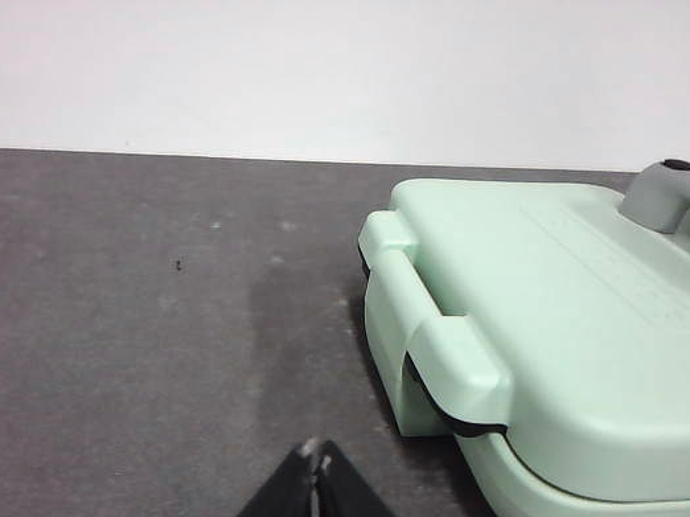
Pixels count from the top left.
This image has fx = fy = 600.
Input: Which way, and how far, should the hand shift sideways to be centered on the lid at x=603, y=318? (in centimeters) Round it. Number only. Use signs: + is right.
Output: 12
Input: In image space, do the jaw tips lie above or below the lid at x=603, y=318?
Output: below
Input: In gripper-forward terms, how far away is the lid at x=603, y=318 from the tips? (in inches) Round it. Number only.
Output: 5
